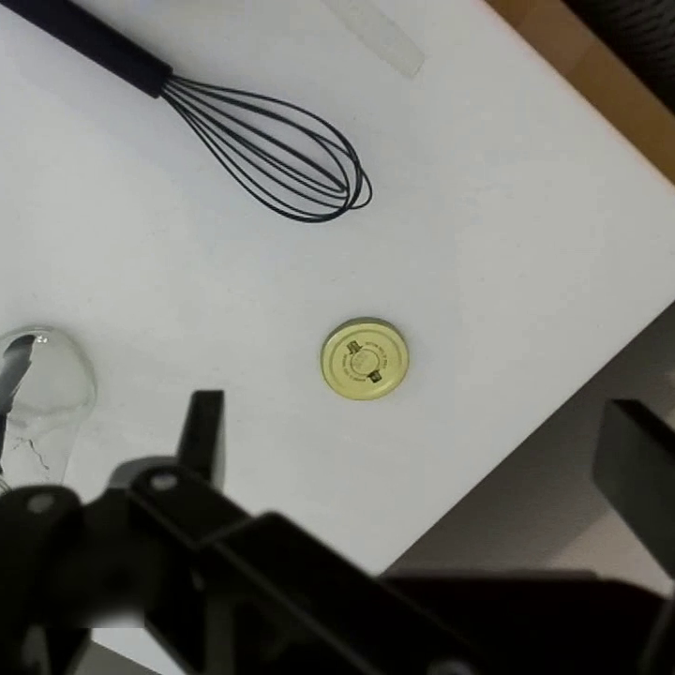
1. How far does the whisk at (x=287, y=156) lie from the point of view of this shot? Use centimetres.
Depth: 46.2 cm.
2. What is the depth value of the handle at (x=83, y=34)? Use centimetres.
41.5 cm or so.
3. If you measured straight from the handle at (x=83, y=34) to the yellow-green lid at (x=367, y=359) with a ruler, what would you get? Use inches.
About 11.4 in, straight-line.
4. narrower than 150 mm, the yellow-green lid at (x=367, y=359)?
Yep
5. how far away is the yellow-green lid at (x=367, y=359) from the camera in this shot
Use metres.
Roughly 0.520 m.
